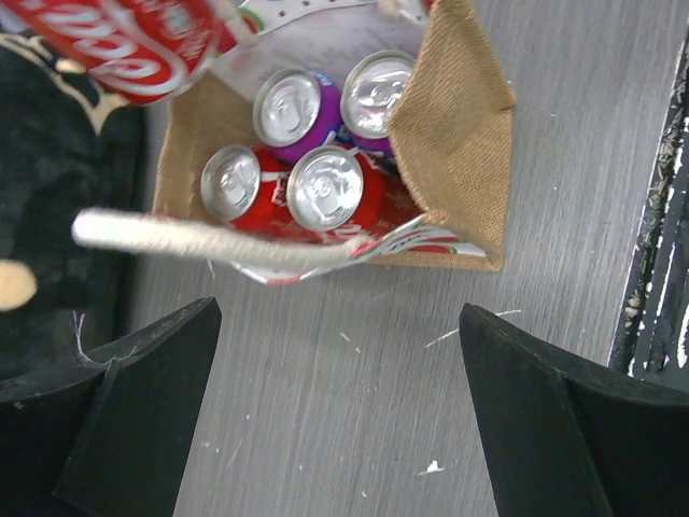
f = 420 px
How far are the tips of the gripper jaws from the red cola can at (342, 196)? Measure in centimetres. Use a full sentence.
The Euclidean distance from the gripper fingertips to the red cola can at (342, 196) is 12 centimetres.
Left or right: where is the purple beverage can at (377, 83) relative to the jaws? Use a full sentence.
With the gripper as reference, the purple beverage can at (377, 83) sits to the right.
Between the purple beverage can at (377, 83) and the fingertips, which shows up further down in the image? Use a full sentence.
In the image, the fingertips appear further down.
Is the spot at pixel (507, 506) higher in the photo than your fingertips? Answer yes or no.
No.
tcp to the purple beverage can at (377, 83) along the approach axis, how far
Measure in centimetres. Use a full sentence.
The remaining forward travel before the fingers are even with the purple beverage can at (377, 83) is 16 centimetres.
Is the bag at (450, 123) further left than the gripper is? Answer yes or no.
no
